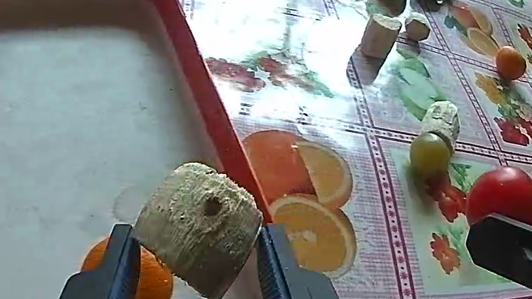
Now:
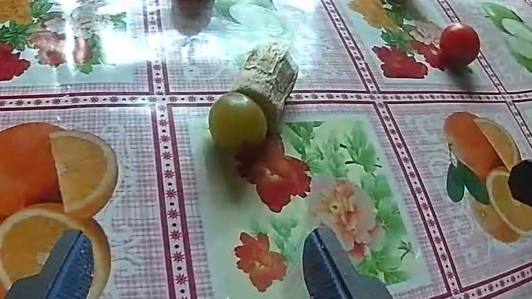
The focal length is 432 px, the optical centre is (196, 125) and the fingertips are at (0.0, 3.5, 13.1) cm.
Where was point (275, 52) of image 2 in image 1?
[452, 108]
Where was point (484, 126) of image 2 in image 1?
out of view
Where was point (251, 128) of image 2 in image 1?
[441, 161]
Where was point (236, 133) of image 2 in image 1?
[432, 162]
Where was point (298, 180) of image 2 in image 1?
[461, 203]
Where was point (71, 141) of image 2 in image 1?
[314, 150]
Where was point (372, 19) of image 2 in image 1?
[491, 96]
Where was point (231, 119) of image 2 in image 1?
[429, 152]
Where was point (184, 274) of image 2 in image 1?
[402, 256]
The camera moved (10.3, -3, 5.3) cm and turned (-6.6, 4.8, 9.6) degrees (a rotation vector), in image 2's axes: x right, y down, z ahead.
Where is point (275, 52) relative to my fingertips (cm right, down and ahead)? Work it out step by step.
In image 1: (452, 108)
Lens distortion: too large to triangulate
Depth by eye ≈ 20.6 cm
Right of the camera ≈ 3.9 cm
Down from the camera ≈ -3.6 cm
Offset = (right, down, depth) - fingertips = (3.9, -3.6, 20.6) - (0.0, 3.5, 13.1) = (3.9, -7.1, 7.5) cm
Would the fingertips close on that exact spot? no
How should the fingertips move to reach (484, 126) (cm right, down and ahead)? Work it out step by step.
In image 1: out of view, so can't triangulate
Depth by eye ≈ 23.5 cm
Right of the camera ≈ 18.7 cm
Down from the camera ≈ 0.1 cm
Offset = (right, down, depth) - fingertips = (18.7, 0.1, 23.5) - (0.0, 3.5, 13.1) = (18.7, -3.4, 10.4) cm
Would the fingertips close on that exact spot? no
